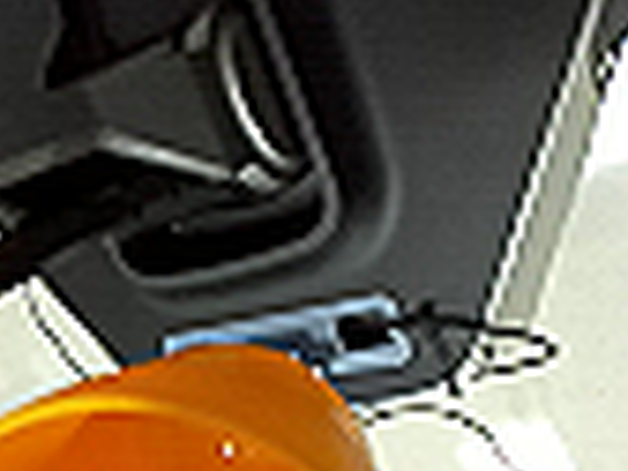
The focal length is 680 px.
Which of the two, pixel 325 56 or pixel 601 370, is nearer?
pixel 325 56

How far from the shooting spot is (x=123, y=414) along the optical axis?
14.6cm

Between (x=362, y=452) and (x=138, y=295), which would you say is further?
(x=138, y=295)

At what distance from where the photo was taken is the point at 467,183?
1.412ft

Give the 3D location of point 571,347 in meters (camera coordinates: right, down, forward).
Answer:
(0.290, 0.128, 0.778)

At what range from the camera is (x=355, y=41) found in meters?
0.440

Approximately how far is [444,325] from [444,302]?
0.015 meters

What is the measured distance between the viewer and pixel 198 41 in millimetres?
398

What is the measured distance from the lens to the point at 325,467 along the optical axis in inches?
4.39

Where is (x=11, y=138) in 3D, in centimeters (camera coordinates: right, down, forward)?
(-13.5, -4.3, 29.5)

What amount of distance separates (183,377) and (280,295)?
37.8cm

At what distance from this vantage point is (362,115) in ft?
1.466

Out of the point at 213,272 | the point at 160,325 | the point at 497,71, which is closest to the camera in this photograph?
the point at 497,71

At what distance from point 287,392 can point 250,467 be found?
0.114ft

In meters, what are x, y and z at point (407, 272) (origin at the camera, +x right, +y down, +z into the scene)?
(0.062, 0.026, 0.459)

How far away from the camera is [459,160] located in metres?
0.429

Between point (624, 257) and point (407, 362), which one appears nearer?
point (407, 362)

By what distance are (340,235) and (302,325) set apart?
0.259 feet

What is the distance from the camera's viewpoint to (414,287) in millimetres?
460

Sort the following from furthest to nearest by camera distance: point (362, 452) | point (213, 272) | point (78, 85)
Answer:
point (213, 272) → point (78, 85) → point (362, 452)

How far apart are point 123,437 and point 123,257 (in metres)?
0.405

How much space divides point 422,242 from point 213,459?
0.307 meters

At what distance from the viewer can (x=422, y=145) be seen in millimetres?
437
